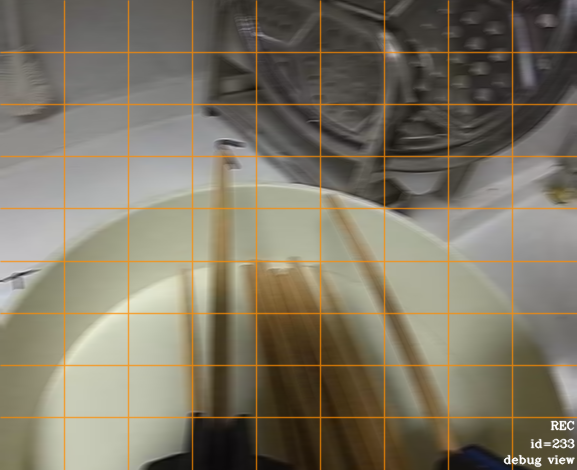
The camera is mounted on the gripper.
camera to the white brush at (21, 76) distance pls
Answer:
~29.2cm
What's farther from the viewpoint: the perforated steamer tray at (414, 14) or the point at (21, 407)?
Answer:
the perforated steamer tray at (414, 14)
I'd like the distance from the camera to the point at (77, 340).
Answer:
~20.8cm
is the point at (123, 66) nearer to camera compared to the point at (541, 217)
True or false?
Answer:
true
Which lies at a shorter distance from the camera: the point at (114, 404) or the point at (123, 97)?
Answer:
the point at (114, 404)
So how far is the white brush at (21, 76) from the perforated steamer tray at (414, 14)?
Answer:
~30.6cm
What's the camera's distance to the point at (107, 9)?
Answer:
~32.2cm
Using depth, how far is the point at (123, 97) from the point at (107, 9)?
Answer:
~9.6cm
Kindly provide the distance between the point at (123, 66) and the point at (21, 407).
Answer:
~32.9cm
